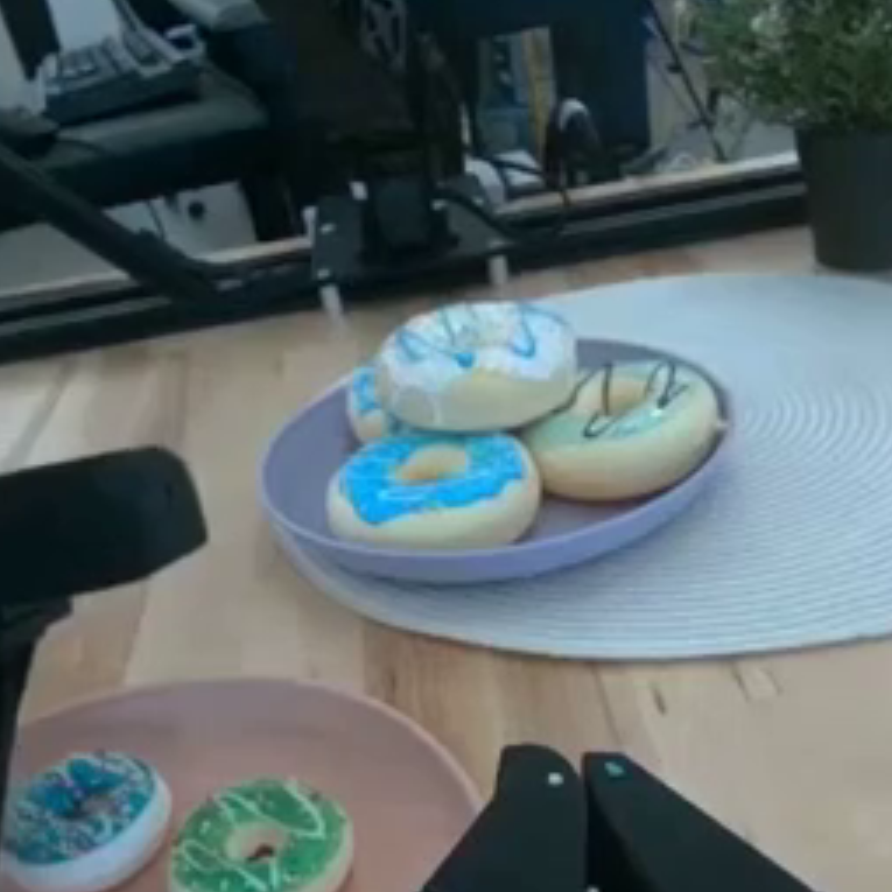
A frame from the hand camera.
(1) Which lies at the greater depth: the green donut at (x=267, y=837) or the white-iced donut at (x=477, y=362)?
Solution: The white-iced donut
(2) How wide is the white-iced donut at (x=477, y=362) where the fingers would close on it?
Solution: 79 millimeters
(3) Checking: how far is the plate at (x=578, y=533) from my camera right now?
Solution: 402 millimeters
